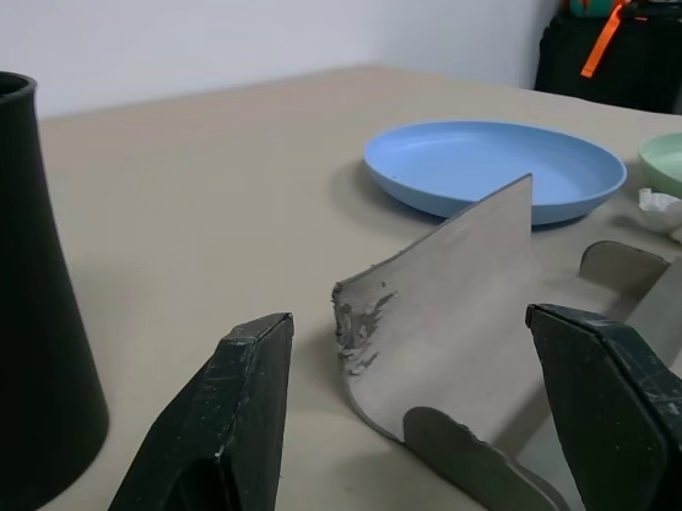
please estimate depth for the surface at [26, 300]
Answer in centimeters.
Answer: About 12.5 centimeters.
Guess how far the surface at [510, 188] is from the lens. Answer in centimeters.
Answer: About 22.0 centimeters.
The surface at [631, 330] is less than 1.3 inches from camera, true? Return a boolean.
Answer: False
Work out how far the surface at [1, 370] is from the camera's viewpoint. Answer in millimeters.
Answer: About 122 millimeters.
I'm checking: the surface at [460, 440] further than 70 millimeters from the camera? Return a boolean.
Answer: True
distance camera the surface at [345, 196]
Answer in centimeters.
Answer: About 33.9 centimeters.
